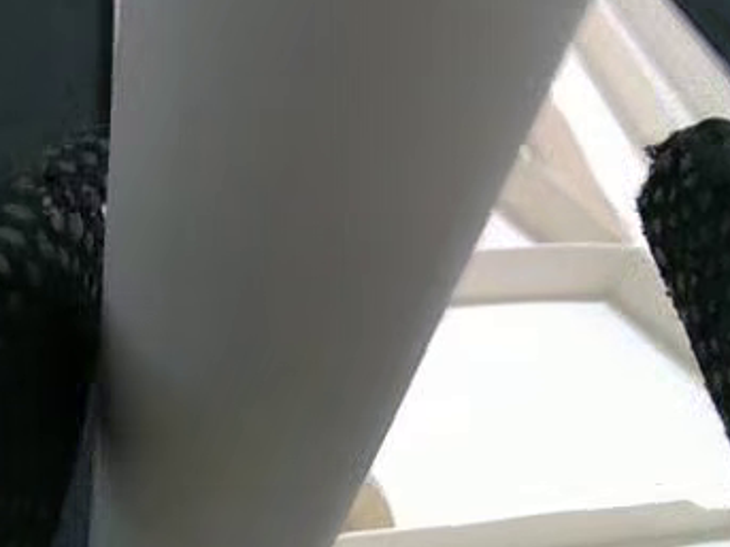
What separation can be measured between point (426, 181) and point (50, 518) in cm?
4.5

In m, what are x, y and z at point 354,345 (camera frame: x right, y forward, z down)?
(-0.001, 0.072, 0.006)

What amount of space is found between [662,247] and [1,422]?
0.070 meters

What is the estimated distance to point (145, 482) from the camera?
0.085 m

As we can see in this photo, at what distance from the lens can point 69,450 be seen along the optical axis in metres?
0.079

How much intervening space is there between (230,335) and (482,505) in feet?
1.001

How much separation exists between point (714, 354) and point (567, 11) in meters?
0.041

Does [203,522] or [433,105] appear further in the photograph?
[203,522]

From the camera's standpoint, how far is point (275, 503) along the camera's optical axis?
8.7 cm

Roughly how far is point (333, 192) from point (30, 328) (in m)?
0.029

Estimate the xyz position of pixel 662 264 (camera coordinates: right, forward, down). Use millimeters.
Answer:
(33, 99, -1)

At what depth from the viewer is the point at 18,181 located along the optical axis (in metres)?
0.084

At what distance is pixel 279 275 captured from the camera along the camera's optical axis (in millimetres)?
65

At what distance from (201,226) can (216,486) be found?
30mm

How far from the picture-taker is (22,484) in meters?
0.070

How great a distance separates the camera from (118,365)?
7.8cm

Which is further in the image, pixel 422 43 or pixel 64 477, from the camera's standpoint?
pixel 64 477

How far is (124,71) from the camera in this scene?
64 mm

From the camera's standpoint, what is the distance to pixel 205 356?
7.1 cm

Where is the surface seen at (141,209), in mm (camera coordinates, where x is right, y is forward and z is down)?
(-17, 66, -5)
